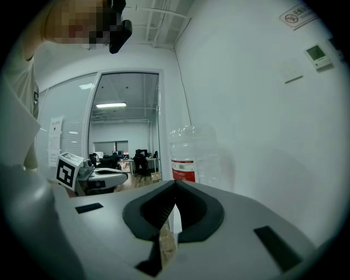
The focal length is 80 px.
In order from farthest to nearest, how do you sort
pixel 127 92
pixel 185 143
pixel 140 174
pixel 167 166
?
pixel 140 174, pixel 127 92, pixel 167 166, pixel 185 143

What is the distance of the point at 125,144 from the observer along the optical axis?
13.171ft

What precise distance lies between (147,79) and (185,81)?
7.546ft

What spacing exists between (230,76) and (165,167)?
3.153 feet

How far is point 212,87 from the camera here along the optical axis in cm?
49.4

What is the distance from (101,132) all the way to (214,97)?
5.530m

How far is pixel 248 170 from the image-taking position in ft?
1.007

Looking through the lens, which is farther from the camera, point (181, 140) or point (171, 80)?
point (171, 80)

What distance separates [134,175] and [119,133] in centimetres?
240.3

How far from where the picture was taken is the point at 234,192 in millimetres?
362

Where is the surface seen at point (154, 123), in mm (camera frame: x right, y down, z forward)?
(-1184, -866, 4526)

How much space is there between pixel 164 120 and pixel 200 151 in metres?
0.718

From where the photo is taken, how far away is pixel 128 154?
13.069 ft

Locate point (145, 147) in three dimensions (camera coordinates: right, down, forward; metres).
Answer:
(-1.644, 0.471, 4.311)

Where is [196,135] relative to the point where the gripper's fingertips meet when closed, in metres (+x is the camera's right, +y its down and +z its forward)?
(0.090, -0.068, 0.215)

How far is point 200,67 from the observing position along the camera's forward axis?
0.572 m

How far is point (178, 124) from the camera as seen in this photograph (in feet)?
3.187

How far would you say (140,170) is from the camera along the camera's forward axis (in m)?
3.579

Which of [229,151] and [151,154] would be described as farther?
[151,154]

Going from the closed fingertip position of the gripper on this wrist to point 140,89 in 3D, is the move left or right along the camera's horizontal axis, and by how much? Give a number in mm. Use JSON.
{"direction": "left", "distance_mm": 1374}

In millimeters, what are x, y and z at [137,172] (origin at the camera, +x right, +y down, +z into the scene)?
(-1861, 1606, 3688)

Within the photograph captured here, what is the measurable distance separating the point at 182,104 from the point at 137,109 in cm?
369.7

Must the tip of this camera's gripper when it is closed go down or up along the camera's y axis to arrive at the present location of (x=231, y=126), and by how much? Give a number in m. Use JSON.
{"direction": "up", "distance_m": 0.122}

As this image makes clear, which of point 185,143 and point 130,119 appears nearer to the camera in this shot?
point 185,143

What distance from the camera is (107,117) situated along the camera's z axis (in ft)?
12.759

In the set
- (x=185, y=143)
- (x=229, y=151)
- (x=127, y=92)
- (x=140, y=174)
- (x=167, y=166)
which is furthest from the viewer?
(x=140, y=174)

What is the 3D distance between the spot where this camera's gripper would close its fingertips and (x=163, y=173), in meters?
0.863
